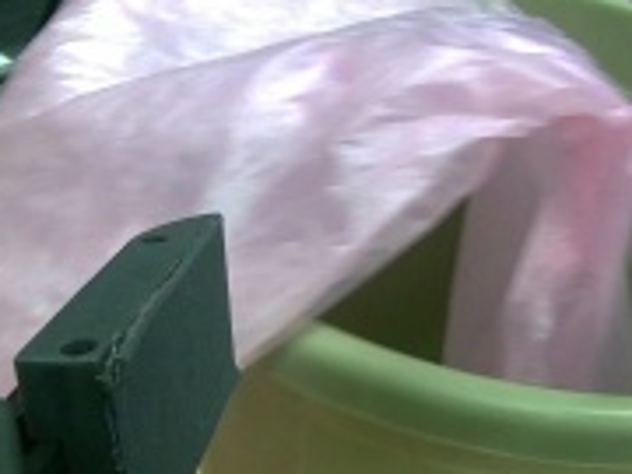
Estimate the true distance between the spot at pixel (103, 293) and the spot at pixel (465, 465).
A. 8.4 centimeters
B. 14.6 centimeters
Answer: A
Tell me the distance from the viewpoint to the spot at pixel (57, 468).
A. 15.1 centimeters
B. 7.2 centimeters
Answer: B
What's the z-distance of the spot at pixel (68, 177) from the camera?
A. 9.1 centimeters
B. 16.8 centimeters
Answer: B
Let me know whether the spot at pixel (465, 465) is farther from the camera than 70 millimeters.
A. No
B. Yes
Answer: B
